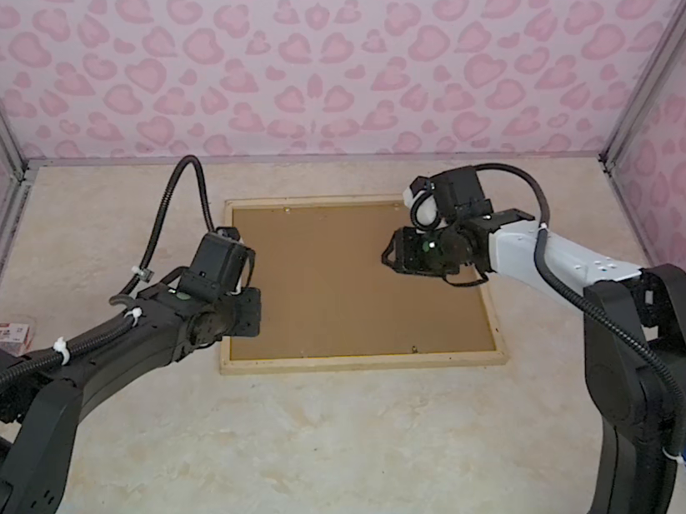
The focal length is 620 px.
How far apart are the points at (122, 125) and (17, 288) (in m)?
0.359
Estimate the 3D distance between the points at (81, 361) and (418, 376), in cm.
57.8
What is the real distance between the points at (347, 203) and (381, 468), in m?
0.487
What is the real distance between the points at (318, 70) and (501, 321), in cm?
52.5
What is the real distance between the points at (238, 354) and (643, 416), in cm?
56.6
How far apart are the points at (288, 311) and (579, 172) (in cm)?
65.0
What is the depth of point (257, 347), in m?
0.955
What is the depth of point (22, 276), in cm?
106.3
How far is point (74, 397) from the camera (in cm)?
46.9
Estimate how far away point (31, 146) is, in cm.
124.6
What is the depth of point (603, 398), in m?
0.564
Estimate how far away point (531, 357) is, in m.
0.960
